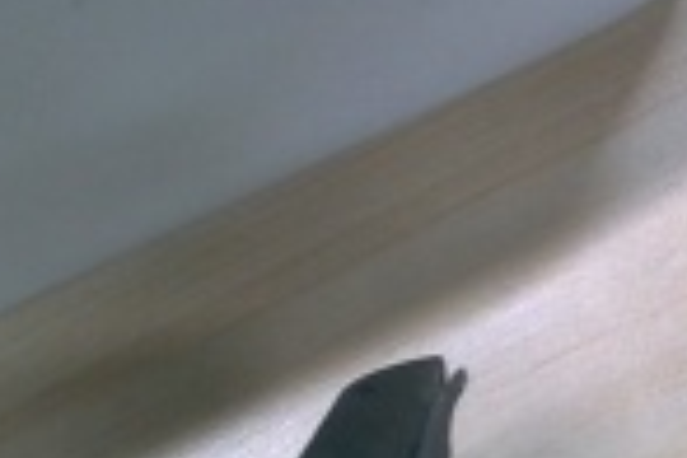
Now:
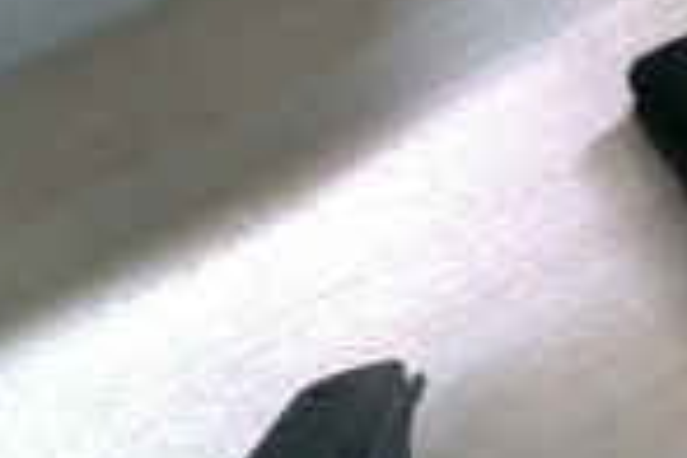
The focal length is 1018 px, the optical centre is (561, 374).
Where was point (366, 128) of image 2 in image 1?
[608, 207]
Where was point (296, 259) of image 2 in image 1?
[550, 316]
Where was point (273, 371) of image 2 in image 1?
[530, 411]
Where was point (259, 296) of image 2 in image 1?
[520, 347]
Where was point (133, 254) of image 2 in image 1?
[418, 308]
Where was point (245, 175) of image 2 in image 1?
[509, 244]
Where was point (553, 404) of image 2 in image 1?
out of view
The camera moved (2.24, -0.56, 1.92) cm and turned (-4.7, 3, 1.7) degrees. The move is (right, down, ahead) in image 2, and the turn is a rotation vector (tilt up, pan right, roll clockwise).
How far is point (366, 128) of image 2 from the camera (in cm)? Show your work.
Same point in image 1: (608, 207)
Lens distortion: small
Without the rotation = (608, 207) rotated by (4.7, -3, -1.7) degrees = (549, 120)
Parallax in x = 549 - 366 = 183 px
Pixels from centre = 549 - 561 = -12 px
Depth = (focal length · move right - pixels from centre · move ahead) / parallax = (1018 · 2.24 - (-12) · 1.92) / 183 = (2280.32 - (-23.04)) / 183 = 2303.36 / 183 = 12.6 cm
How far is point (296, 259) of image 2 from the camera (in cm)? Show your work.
Same point in image 1: (550, 316)
Lens distortion: small
Without the rotation = (550, 316) rotated by (4.7, -3, -1.7) degrees = (493, 233)
Parallax in x = 493 - 296 = 197 px
Pixels from centre = 493 - 561 = -68 px
Depth = (focal length · move right - pixels from centre · move ahead) / parallax = (1018 · 2.24 - (-68) · 1.92) / 197 = (2280.32 - (-130.56)) / 197 = 2410.88 / 197 = 12.2 cm
